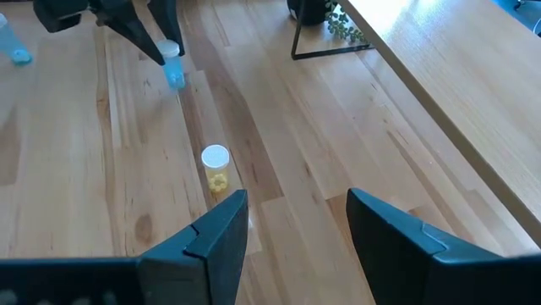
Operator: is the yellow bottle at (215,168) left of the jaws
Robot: yes
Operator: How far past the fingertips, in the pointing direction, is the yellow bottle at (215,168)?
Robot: Close to 0.14 m.
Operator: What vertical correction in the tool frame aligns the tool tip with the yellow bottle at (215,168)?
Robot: It's 0.05 m down.
